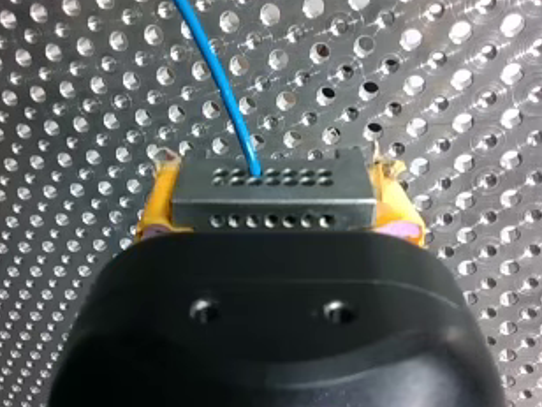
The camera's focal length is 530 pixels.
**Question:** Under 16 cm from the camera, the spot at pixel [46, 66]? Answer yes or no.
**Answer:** No

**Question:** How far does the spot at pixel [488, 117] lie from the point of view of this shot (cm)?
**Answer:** 24.0 cm

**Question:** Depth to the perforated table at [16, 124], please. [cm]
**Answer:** 30.7 cm

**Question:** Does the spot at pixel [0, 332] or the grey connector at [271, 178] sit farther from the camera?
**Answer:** The spot at pixel [0, 332]

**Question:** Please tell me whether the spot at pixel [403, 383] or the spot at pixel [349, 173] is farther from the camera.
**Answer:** The spot at pixel [349, 173]

